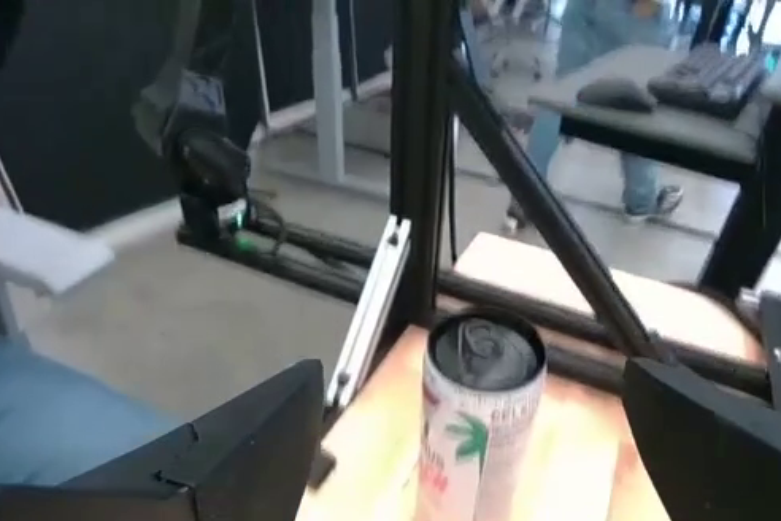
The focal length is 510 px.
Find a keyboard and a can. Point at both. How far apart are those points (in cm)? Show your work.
Keyboard: at (708, 84), depth ≈ 84.2 cm
Can: at (483, 378), depth ≈ 22.4 cm
Gap across the image ≈ 57.9 cm
Depth gap = 84.2 − 22.4 = 61.8 cm
Total distance = √(gap across the image² + depth gap²) = √(57.9² + 61.8²) = 84.7 cm
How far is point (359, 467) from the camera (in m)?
0.356
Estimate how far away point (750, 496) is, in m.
0.070
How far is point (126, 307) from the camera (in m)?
1.732
